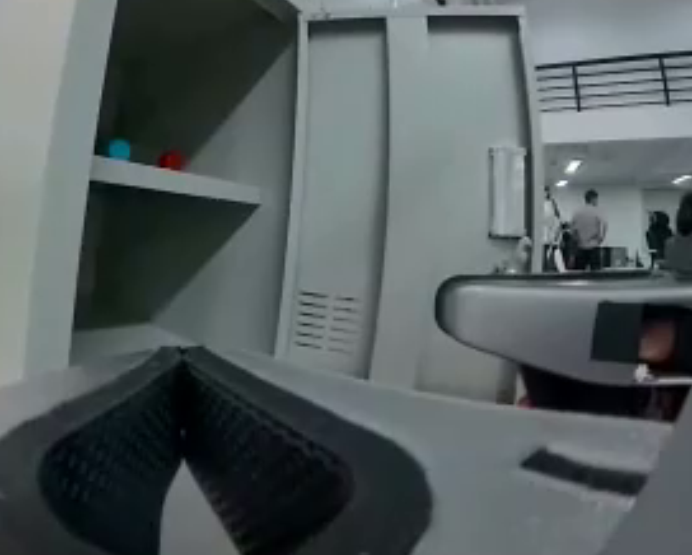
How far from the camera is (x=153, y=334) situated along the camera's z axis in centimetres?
51.6

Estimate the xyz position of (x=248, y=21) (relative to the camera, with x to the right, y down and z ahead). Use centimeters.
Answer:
(-10.1, -31.9, 40.7)

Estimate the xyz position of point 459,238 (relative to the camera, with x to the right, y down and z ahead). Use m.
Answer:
(0.117, -0.037, 0.427)

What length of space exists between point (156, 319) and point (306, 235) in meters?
0.275

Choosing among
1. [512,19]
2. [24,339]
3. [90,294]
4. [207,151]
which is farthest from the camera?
[90,294]

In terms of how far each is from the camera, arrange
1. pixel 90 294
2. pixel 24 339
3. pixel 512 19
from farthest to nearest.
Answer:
pixel 90 294, pixel 512 19, pixel 24 339

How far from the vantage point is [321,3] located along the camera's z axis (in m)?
0.425

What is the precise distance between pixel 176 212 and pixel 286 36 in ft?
0.941

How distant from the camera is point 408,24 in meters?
0.386

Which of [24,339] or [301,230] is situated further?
[301,230]

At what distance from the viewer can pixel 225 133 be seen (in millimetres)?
465

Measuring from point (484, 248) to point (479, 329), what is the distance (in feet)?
0.978

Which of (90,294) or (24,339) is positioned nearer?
(24,339)

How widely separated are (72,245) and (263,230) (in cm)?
27.4

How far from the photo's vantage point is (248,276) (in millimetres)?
464

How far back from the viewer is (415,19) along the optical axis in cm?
38.5

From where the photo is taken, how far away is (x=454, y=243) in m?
0.429

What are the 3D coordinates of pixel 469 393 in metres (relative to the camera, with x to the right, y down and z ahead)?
(0.129, 0.120, 0.436)

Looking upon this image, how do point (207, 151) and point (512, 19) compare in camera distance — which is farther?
point (207, 151)

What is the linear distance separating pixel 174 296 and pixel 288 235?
0.708ft

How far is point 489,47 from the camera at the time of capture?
40.2 cm

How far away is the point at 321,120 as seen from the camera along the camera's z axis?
41.8cm

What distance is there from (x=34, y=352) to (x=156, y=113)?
47.3cm
